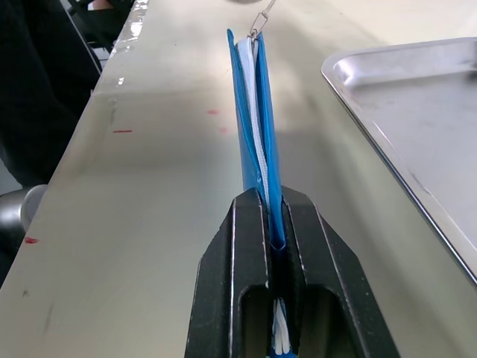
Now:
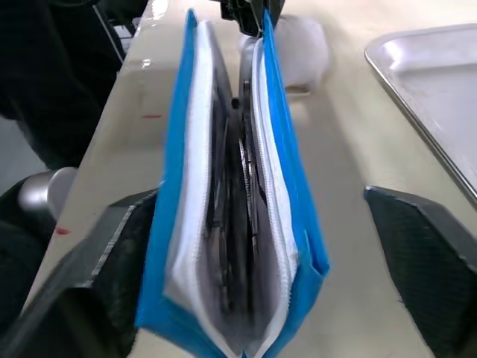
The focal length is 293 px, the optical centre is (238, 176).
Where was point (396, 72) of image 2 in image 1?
[349, 87]
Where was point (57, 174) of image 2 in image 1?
[31, 192]
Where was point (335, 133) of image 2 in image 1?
[292, 142]
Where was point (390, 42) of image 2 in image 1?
[343, 59]
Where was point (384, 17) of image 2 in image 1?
[342, 38]
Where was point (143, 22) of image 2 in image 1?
[118, 45]
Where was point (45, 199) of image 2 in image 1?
[18, 217]
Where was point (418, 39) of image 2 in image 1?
[367, 57]
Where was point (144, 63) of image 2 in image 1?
[118, 81]
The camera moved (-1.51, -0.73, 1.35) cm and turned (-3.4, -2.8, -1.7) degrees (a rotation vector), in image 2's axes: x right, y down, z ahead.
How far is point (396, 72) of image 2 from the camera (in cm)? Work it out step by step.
In image 1: (349, 87)
Lens distortion: small
Without the rotation = (349, 87) rotated by (3.4, 2.8, 1.7) degrees = (371, 69)
Disparity in x = 371 - 396 = -25 px
Pixels from centre = 371 - 238 = 133 px
Depth = (focal length * move right - pixels from centre * move ahead) / disparity = (293 * (-1.51) - 133 * 1.35) / (-25) = (-442.43 - 179.55) / (-25) = -621.98 / (-25) = 24.9 cm
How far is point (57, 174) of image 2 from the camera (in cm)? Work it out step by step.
In image 1: (31, 192)
Lens distortion: small
Without the rotation = (31, 192) rotated by (3.4, 2.8, 1.7) degrees = (52, 169)
Disparity in x = 52 - 57 = -5 px, too small to triangulate
Estimated depth: about 33.9 cm
